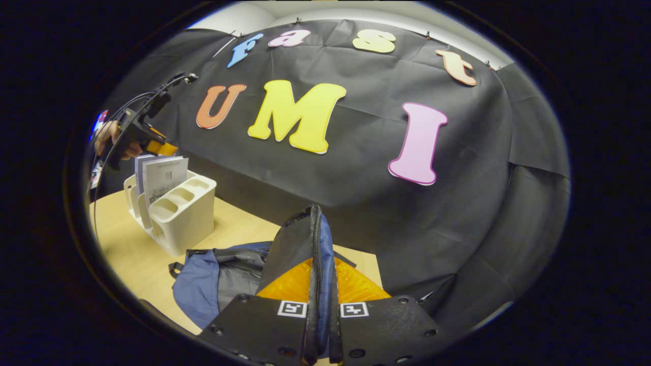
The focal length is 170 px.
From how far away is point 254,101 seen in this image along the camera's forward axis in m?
0.559

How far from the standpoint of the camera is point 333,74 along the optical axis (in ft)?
1.542

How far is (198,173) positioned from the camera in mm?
696

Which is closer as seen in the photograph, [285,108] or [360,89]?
[360,89]

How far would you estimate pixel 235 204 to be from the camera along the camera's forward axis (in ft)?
2.284

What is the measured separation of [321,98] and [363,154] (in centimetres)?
28.1

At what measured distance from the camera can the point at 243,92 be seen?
561mm

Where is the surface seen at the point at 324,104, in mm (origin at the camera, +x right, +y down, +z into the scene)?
(6, -369, 501)

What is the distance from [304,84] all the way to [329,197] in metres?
0.504

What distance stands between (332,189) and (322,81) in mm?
472

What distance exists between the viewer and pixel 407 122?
432mm

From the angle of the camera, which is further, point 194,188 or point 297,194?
point 297,194

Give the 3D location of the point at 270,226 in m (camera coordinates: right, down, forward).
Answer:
(-0.210, 0.131, 0.643)

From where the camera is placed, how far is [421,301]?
0.551m

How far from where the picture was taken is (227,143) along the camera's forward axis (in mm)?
625

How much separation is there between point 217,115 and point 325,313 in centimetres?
90.1

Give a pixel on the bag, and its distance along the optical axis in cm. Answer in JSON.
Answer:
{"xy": [203, 285], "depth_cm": 24.5}

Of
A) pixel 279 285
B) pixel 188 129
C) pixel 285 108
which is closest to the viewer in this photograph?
pixel 279 285
